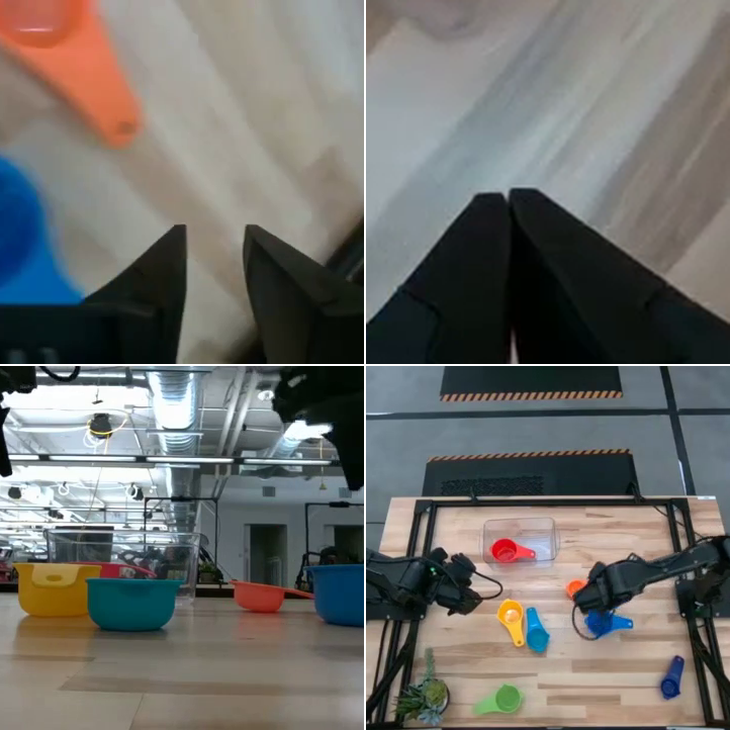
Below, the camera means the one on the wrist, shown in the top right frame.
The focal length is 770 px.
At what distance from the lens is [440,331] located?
0.218 feet

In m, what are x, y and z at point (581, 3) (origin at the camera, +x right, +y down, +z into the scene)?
(0.011, -0.065, 0.280)

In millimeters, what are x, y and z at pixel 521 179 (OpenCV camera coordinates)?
(-10, -1, 275)

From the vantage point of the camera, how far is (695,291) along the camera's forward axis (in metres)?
0.266

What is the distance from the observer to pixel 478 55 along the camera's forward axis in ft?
0.921

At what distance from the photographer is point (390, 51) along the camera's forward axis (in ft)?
0.930

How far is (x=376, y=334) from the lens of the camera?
0.066 meters

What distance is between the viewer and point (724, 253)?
267 millimetres

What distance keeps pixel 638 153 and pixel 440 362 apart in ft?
0.708

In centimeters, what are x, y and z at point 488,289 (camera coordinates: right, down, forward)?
(-0.6, 1.0, 7.6)

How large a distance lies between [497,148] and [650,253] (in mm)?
63

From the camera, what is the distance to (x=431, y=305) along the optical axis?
7.1 cm

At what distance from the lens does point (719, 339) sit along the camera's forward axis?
6.9cm

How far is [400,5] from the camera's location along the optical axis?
28.5 cm

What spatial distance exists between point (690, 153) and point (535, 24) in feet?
0.232
